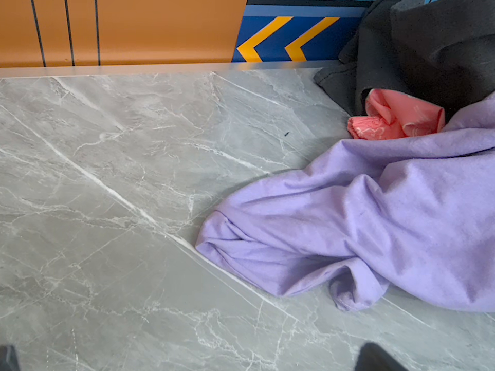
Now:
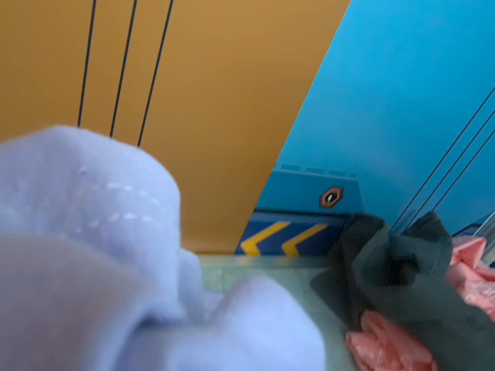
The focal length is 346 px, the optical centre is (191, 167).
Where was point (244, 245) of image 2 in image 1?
[242, 50]
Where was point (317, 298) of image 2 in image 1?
[320, 92]
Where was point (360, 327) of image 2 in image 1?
[363, 110]
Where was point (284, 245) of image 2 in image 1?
[288, 48]
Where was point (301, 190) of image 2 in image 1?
out of view
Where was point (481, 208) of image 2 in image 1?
out of view
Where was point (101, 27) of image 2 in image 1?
out of view
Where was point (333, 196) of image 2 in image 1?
out of view
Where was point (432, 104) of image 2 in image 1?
out of view
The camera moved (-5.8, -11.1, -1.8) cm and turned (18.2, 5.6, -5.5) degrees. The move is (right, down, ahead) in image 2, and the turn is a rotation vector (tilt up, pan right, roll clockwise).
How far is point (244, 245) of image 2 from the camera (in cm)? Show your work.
Same point in image 1: (242, 50)
Lens distortion: small, but non-square pixels can throw off triangulation
Depth ≈ 58.7 cm
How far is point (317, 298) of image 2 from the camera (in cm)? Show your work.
Same point in image 1: (320, 92)
Lens distortion: small, but non-square pixels can throw off triangulation
Depth ≈ 53.6 cm
